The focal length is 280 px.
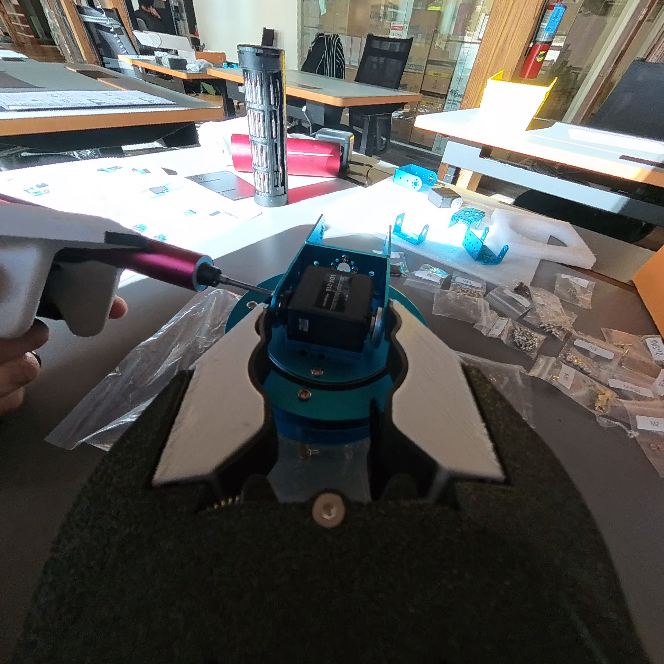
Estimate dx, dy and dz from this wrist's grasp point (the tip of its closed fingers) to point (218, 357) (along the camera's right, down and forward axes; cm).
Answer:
(-3.8, 2.4, -5.7)

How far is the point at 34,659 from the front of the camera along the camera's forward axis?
0.128 feet

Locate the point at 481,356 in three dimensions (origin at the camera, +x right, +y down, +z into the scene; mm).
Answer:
(139, 23, 259)

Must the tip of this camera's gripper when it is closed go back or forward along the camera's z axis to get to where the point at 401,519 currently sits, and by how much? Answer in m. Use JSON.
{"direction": "back", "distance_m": 0.102}

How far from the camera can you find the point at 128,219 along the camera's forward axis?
0.38 m

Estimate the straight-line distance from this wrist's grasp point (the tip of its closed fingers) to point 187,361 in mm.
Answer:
146

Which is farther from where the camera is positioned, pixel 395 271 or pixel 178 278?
pixel 395 271

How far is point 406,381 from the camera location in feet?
0.28

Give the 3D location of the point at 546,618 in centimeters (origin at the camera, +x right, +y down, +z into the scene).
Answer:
(3.0, 4.1, 4.0)

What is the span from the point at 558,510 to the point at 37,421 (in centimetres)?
27.8

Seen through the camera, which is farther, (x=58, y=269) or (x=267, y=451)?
(x=58, y=269)

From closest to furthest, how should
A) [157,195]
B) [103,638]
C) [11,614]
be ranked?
[103,638]
[11,614]
[157,195]

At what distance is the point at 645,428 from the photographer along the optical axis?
21.4 cm

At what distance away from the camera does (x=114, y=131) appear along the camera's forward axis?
0.81 meters

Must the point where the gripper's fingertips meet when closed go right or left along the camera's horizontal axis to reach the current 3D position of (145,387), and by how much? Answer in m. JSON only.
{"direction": "left", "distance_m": 0.140}

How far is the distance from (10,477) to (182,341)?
0.12 meters

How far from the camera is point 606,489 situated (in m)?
0.18

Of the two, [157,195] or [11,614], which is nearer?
[11,614]

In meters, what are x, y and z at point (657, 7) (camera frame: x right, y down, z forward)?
(4.790, -4.770, 4.094)

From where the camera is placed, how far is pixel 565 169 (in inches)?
39.94

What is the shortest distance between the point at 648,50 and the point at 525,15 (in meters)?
5.04

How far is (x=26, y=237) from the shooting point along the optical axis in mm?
120

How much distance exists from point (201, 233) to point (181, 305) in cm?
14.7

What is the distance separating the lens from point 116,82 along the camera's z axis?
1.14 m

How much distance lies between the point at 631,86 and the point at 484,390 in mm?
2130

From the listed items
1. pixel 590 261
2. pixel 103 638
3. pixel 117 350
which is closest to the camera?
pixel 103 638

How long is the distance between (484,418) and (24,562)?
0.739 ft
